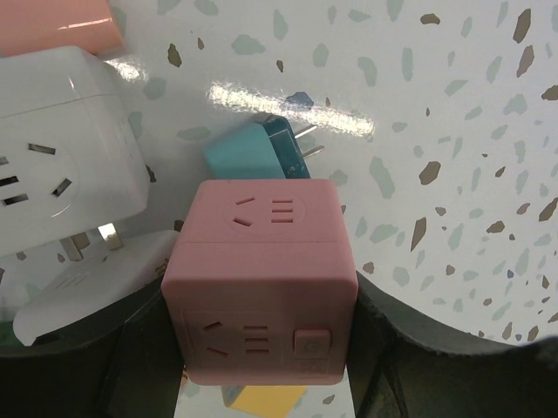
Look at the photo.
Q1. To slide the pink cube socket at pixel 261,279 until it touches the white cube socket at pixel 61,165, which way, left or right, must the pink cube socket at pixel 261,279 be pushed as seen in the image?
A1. left

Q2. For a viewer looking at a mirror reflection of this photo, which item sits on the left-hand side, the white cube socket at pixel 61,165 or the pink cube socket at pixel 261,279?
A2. the pink cube socket

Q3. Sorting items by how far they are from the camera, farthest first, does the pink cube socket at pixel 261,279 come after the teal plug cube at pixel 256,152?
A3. yes

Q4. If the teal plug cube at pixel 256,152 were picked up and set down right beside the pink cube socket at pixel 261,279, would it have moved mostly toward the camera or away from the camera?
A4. toward the camera

